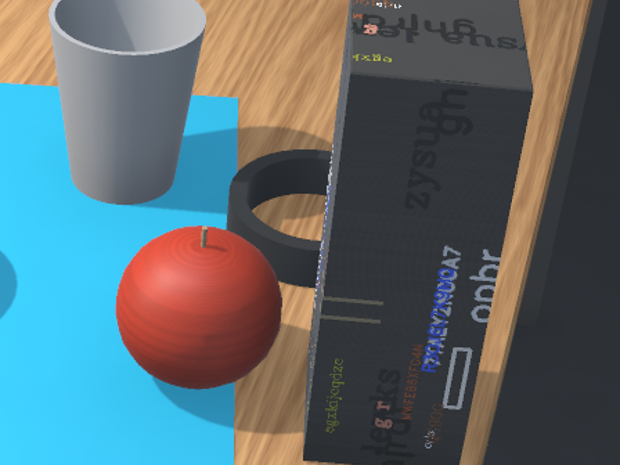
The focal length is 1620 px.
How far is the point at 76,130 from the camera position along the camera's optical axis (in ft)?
2.81

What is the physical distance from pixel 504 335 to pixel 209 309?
17.5 centimetres

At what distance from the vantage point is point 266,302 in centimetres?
73.7

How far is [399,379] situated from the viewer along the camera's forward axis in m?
0.70

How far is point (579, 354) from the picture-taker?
1.79 m

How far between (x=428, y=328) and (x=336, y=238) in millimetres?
61

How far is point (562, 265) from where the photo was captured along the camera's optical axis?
6.311 feet

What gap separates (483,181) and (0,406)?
254mm

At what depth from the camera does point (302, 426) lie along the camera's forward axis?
2.468 feet

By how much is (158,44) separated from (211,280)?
208mm

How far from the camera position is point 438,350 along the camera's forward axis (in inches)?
27.30

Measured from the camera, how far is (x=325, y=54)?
1.03 meters

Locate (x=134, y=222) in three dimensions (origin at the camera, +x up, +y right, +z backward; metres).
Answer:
(0.006, -0.093, -0.868)

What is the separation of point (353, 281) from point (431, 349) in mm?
49

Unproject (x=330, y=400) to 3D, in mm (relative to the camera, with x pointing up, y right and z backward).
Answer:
(-74, 9, -712)

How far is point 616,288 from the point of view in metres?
1.90

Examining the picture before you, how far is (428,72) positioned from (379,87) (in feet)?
0.06

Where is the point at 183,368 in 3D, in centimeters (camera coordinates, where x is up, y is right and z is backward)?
(-6.1, -5.7, -73.1)
